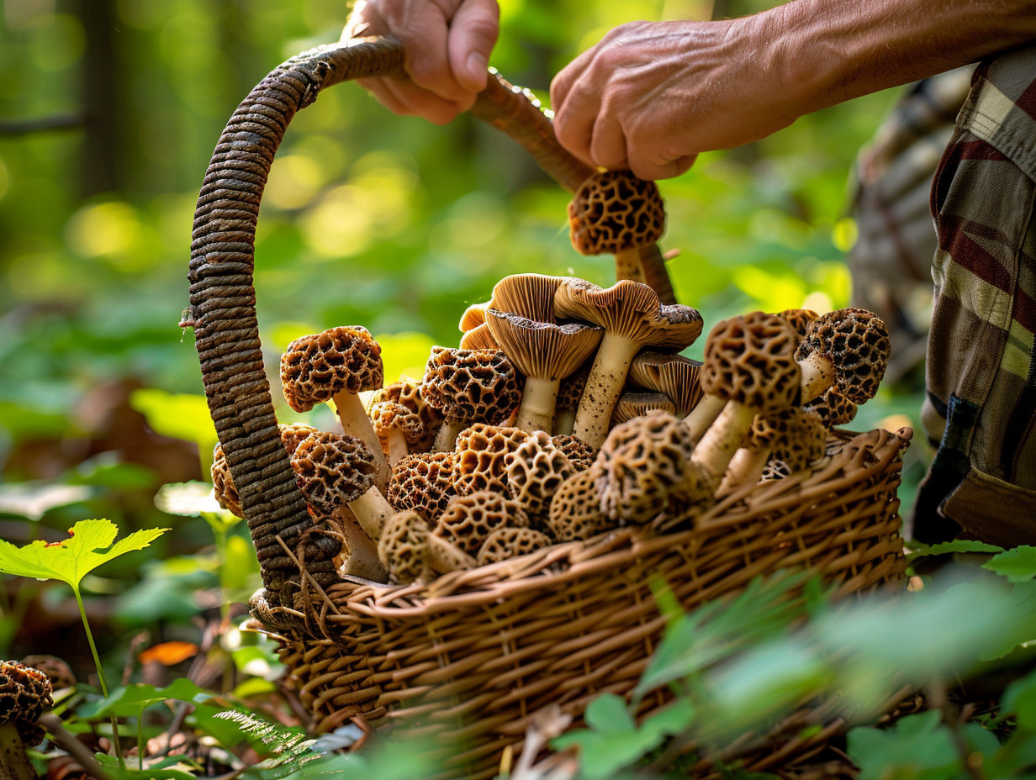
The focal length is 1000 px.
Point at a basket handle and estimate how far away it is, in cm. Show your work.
Location: (236, 285)
Edges: (269, 600), (369, 40)
Apparent span = sqrt((369 - 269)^2 + (600 - 40)^2) = 569 px
Actual span ≈ 26.9 cm
Depth = focal length * actual span / apparent span = 1000 * 26.9 / 569 = 47.3 cm
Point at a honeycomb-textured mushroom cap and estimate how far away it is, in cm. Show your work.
Location: (643, 467)
Edges: (612, 519), (673, 415)
Apparent span = sqrt((673 - 612)^2 + (519 - 415)^2) = 121 px
Actual span ≈ 5.0 cm
Depth = focal length * actual span / apparent span = 1000 * 5.0 / 121 = 41.3 cm
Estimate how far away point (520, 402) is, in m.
0.559
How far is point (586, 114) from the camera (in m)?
0.626
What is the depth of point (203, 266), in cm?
47.2
